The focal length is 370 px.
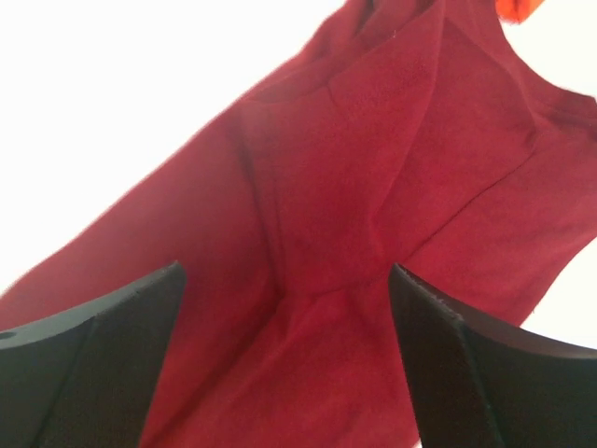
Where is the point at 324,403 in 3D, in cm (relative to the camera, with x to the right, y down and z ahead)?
(1.4, 9.5, 19.7)

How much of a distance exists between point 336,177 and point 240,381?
116 millimetres

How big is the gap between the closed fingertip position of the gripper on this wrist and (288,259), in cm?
4.8

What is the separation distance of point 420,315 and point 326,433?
0.412ft

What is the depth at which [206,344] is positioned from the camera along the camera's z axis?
0.608 feet

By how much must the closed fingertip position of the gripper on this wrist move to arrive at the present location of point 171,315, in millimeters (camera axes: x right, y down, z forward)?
(-41, 15, -16)

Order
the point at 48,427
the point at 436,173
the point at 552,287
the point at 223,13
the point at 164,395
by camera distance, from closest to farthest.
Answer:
the point at 48,427 → the point at 164,395 → the point at 223,13 → the point at 436,173 → the point at 552,287

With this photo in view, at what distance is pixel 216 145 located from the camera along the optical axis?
19.3cm

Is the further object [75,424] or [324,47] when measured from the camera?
[324,47]

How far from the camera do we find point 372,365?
20.5 cm

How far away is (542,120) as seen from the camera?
0.25 meters

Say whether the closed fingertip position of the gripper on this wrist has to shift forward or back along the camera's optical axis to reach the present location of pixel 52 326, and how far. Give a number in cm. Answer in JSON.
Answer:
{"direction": "back", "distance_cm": 6.8}

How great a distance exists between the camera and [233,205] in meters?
0.19

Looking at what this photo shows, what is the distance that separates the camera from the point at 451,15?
8.82 inches

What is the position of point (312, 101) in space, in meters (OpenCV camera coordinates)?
(0.008, -0.067, 0.194)

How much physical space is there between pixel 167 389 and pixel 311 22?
216mm

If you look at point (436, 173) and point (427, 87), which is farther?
point (436, 173)

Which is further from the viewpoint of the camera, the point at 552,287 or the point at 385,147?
the point at 552,287

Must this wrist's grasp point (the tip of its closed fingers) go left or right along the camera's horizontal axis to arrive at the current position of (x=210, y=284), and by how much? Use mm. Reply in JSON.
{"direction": "left", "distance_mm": 39}

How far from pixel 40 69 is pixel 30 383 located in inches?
6.83

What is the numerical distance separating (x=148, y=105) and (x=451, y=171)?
0.18 metres

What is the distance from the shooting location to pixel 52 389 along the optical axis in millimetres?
70

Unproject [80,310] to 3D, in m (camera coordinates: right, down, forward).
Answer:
(-0.056, 0.021, 0.094)

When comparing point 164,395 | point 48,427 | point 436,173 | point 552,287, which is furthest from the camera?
point 552,287

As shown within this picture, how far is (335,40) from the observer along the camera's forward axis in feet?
0.69

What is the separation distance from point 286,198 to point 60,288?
118mm

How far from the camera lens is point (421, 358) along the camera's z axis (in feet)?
0.35
